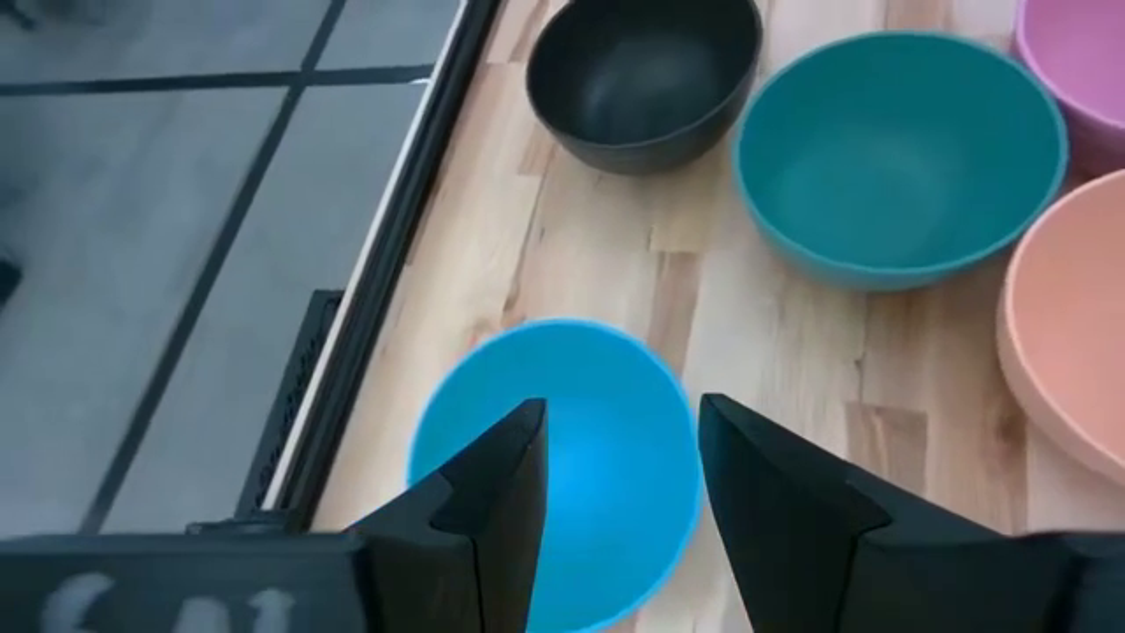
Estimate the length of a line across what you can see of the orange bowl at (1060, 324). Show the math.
Physical size: about 11.0 cm
Opposite edges: (1061, 197), (1061, 447)
Apparent size = 447 - 197 = 250 px
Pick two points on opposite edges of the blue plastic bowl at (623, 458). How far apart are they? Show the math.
Physical size: about 14.8 cm
Opposite edges: (476, 349), (663, 580)
Apparent size = sqrt((663 - 476)^2 + (580 - 349)^2) = 297 px
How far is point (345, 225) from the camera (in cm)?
169.4
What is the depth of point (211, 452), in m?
1.510
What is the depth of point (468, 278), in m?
0.421
